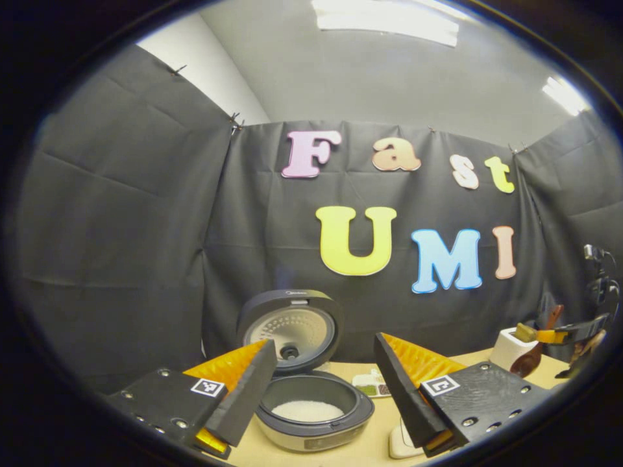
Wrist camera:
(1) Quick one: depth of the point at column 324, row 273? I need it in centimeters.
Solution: 82.5 centimeters
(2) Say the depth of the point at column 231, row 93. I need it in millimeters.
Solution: 1588 millimeters
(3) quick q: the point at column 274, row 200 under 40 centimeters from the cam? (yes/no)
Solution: No
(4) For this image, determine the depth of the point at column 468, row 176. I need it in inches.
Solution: 31.9 inches
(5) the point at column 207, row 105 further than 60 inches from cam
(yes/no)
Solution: No
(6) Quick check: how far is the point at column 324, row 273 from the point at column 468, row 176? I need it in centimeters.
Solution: 92.2 centimeters
